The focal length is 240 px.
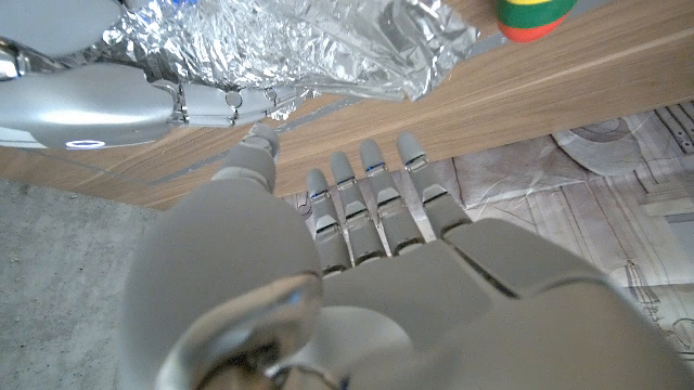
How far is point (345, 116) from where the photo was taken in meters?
0.374

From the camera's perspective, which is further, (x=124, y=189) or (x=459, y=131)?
(x=124, y=189)

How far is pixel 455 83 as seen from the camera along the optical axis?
317 mm

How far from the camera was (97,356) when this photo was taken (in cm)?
62.7

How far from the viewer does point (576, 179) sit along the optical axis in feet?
1.311

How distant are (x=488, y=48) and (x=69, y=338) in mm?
1004

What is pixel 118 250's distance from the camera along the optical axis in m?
0.694

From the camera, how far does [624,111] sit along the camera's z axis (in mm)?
384

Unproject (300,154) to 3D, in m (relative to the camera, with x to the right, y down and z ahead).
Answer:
(-0.081, -0.085, 0.477)

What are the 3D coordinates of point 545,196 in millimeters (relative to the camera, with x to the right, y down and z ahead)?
(345, -7, 408)

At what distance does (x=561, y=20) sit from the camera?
18.4cm

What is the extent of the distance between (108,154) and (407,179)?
23.59 inches

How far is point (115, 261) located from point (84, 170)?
0.294 metres

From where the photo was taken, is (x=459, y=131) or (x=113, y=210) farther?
(x=113, y=210)

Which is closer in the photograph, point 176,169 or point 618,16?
point 618,16

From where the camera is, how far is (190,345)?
0.127 feet

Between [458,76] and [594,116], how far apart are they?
0.925 feet
